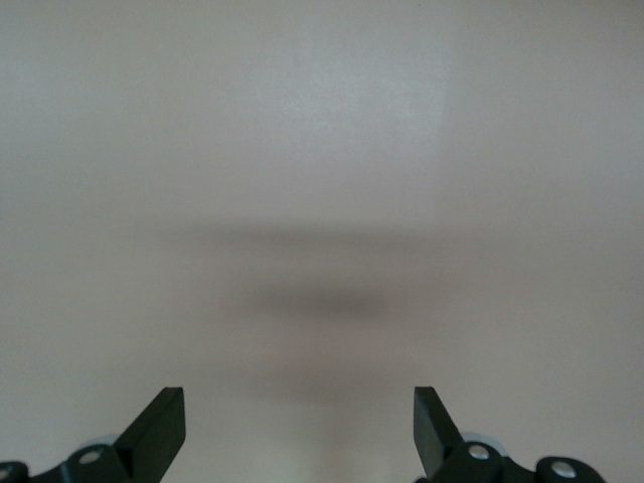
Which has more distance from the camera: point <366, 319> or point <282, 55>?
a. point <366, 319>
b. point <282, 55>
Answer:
a. point <366, 319>
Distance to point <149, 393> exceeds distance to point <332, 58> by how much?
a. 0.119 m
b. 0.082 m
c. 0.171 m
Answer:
a. 0.119 m
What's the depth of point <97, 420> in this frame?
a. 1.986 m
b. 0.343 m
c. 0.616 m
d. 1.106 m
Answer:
c. 0.616 m
